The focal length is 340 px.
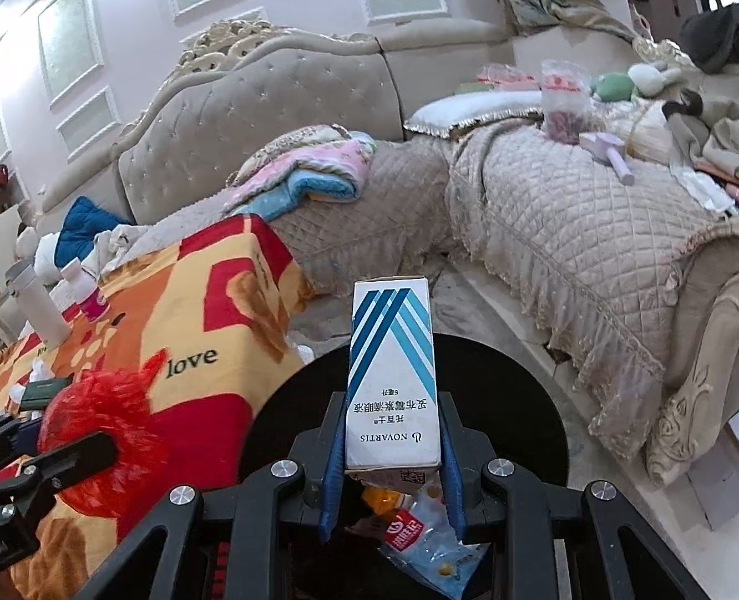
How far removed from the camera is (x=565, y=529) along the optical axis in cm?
5.5

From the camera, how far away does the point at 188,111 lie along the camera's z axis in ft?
4.219

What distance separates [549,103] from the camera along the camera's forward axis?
0.819 m

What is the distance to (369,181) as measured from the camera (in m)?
1.042

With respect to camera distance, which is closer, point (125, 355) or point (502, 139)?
point (125, 355)

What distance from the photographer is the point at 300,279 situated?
2.236 ft

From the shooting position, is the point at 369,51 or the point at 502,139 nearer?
the point at 502,139

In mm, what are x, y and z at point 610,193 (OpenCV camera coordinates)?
(457, -212, 515)

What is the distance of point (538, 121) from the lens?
1.096 meters

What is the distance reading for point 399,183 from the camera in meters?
1.060

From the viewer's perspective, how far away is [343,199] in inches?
39.97

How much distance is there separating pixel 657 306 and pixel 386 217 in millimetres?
849

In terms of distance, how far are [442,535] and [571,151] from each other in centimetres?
89.1

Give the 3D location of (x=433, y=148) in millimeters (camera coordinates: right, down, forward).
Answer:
(258, -629, 1301)

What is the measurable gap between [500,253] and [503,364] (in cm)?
77.1

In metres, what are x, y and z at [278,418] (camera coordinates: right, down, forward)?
(-0.066, 0.084, 0.229)

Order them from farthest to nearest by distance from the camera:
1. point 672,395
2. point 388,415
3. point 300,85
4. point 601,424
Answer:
1. point 300,85
2. point 601,424
3. point 672,395
4. point 388,415

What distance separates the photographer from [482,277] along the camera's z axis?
1.062 meters

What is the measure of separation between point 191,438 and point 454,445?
0.195m

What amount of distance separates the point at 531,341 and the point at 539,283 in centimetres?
17.7

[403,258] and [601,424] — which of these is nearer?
[601,424]

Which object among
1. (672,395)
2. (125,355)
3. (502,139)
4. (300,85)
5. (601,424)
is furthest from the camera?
(300,85)
